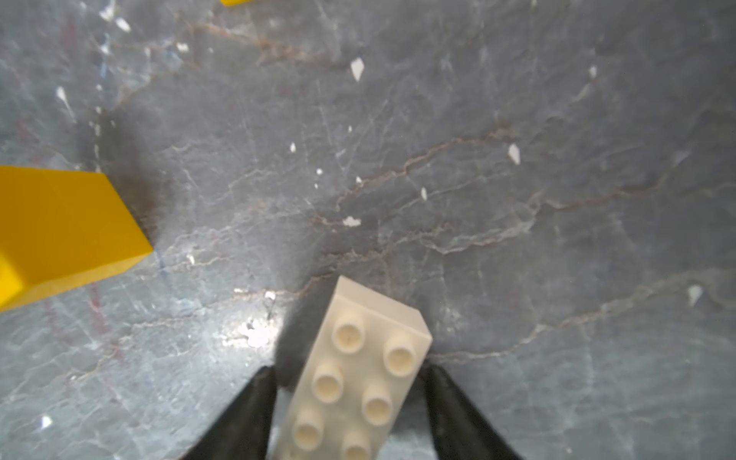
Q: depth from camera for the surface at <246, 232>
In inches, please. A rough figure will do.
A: Roughly 4 in.
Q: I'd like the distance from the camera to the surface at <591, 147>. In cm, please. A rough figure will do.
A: Roughly 9 cm.
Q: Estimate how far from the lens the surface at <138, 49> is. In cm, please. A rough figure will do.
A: Roughly 9 cm.
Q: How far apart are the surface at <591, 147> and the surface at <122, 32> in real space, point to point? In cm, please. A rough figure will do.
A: Roughly 16 cm.
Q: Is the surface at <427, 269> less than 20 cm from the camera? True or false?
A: True.
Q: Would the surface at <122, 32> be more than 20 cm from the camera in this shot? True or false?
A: False.
